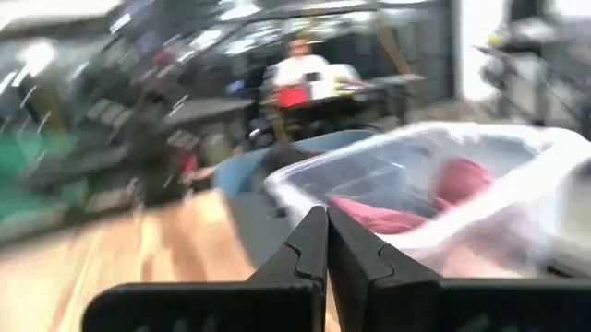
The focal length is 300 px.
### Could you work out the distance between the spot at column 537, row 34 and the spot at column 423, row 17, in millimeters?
approximately 1625 mm

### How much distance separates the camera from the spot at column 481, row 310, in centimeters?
approximately 3.6 cm

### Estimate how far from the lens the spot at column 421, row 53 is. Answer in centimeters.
approximately 409.3 cm

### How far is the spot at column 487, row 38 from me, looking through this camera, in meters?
approximately 3.241 m

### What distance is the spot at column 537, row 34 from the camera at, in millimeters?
approximately 2712 mm

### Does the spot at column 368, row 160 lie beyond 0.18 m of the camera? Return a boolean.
true

